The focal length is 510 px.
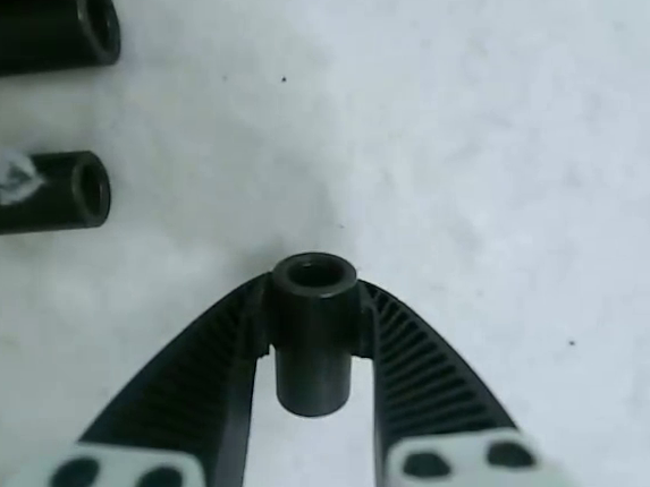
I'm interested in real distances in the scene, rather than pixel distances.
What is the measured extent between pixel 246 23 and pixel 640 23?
88 mm

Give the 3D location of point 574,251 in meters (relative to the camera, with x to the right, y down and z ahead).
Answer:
(0.065, 0.002, 0.132)

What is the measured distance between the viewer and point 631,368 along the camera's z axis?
0.473 ft

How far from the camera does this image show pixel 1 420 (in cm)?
15.6

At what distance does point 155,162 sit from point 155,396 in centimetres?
6.0

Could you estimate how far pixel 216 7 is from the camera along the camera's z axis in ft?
0.38

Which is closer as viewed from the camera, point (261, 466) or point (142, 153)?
point (142, 153)

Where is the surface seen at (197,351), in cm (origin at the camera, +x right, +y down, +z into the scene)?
(-2.5, 2.1, 10.3)

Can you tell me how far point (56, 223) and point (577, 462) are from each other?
16.0cm

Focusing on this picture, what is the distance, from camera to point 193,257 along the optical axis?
0.447 ft

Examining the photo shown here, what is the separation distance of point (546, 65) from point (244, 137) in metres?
0.07

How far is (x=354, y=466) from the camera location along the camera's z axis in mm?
158

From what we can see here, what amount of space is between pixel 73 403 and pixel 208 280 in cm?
5.8

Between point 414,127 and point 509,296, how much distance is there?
5.3cm

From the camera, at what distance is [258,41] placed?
0.383 feet

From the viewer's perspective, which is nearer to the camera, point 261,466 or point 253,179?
point 253,179

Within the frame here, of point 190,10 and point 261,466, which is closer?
point 190,10

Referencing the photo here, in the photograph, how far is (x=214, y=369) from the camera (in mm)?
99

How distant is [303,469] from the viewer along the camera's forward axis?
15.9 centimetres

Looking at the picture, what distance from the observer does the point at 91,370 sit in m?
0.15

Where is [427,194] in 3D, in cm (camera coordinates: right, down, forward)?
(2.6, -1.2, 12.8)
